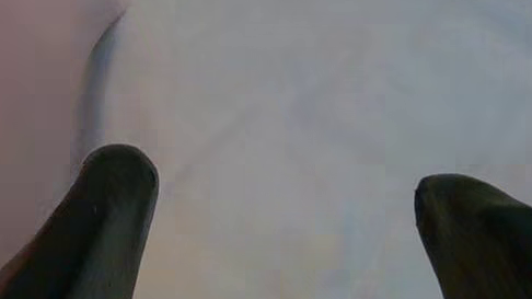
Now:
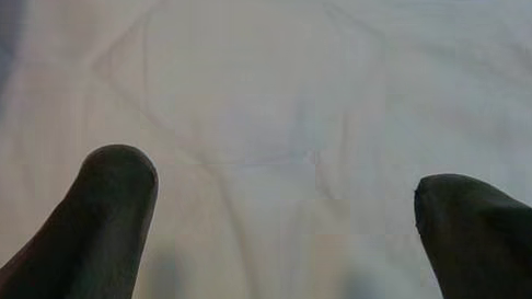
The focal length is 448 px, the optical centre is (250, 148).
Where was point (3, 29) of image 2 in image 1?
hidden
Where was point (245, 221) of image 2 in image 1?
out of view
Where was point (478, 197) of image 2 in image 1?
on the gripper
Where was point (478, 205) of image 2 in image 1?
on the gripper
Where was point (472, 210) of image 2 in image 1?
on the gripper
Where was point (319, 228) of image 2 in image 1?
out of view
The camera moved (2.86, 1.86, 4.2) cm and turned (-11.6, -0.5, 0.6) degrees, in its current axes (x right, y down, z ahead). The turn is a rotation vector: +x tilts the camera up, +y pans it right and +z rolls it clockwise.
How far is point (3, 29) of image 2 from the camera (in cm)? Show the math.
Match in image 1: hidden, so can't triangulate
Depth ≈ 21.9 cm
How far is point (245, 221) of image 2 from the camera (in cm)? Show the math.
Match in image 1: out of view, so can't triangulate
Depth ≈ 17.9 cm
